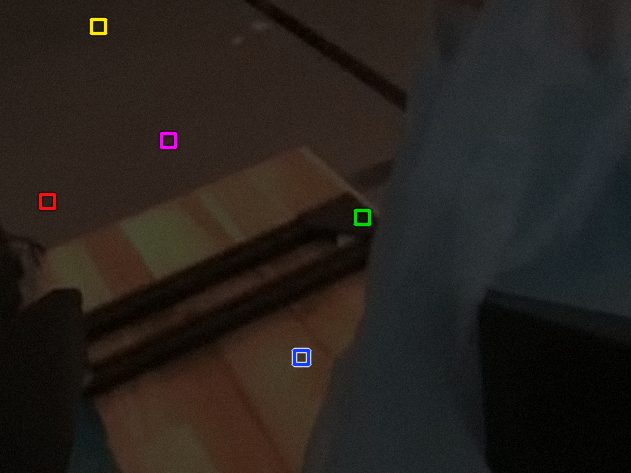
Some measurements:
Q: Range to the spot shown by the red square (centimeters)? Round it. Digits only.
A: 192
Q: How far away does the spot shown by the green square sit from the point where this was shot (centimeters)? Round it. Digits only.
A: 73
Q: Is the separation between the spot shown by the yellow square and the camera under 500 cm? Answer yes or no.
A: Yes
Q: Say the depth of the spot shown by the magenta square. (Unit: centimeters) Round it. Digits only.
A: 212
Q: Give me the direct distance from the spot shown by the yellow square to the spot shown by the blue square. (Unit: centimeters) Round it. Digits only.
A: 231
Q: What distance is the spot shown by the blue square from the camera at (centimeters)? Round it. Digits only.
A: 63
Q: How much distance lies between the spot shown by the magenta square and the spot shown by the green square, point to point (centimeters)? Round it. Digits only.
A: 149
